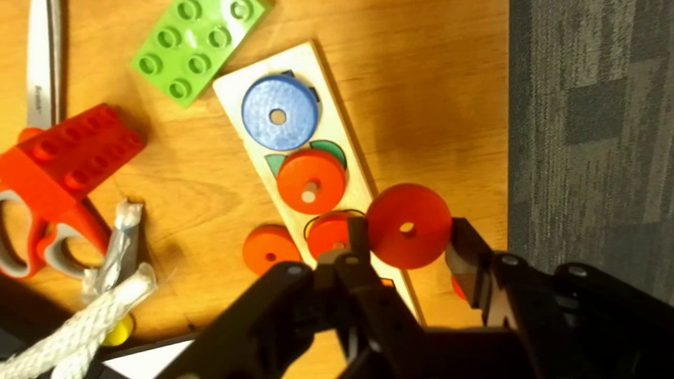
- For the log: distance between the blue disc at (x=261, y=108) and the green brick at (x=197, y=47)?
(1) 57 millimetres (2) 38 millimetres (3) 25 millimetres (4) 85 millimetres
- (2) 38 millimetres
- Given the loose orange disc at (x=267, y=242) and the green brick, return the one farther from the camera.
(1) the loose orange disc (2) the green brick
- (1) the loose orange disc
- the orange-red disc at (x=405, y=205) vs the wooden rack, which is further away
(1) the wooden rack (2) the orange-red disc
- (1) the wooden rack
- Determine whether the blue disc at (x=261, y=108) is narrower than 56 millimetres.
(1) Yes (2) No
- (1) Yes
